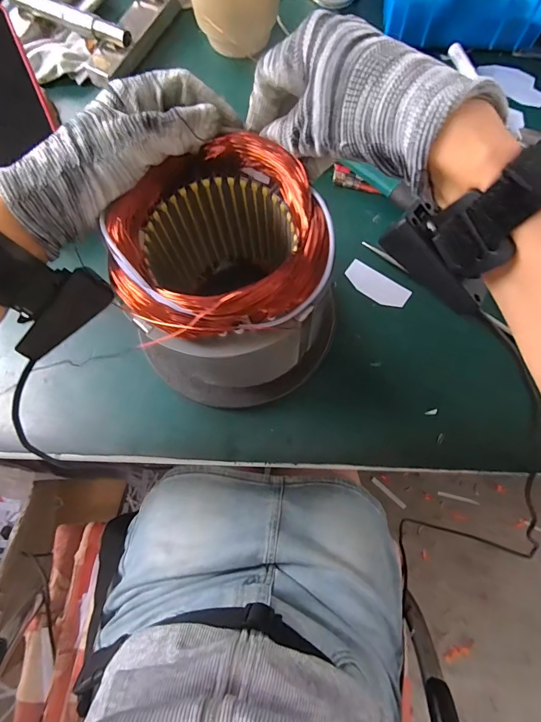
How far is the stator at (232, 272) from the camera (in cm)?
31.1
